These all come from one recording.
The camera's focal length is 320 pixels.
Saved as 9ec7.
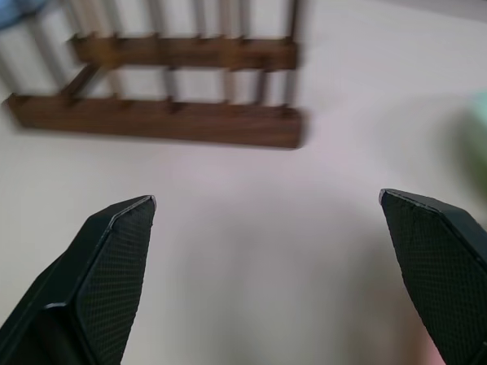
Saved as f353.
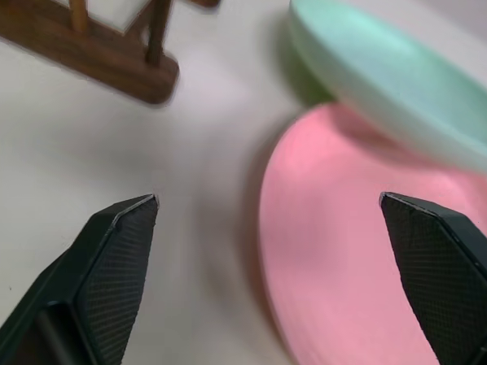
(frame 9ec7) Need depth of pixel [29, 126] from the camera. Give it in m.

0.24 metres

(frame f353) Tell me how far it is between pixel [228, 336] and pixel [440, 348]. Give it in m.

0.08 metres

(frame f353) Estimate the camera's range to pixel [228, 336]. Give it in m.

0.13 metres

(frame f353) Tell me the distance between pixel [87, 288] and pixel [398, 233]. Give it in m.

0.08 metres

